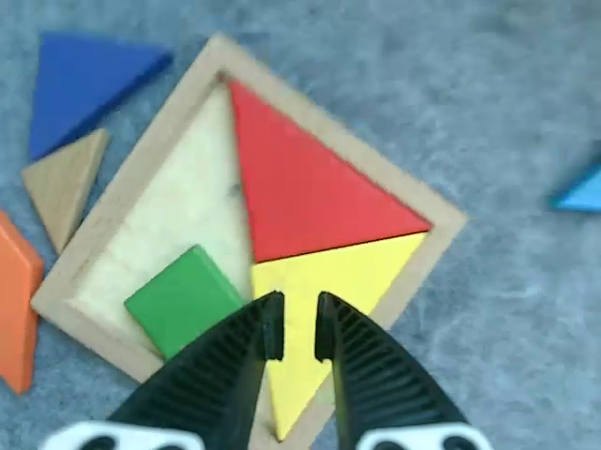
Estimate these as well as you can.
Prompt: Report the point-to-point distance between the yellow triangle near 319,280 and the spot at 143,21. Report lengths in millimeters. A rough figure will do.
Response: 121 mm

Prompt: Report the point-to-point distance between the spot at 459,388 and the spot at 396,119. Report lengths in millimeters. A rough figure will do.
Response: 109 mm

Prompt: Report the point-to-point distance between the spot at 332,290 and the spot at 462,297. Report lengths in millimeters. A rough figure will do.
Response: 53 mm

